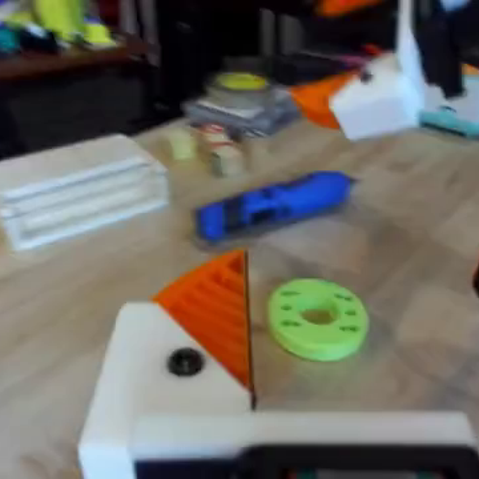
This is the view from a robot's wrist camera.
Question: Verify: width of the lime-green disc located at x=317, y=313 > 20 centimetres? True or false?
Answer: False.

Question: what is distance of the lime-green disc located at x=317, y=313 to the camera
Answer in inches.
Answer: The depth is 17.8 inches.

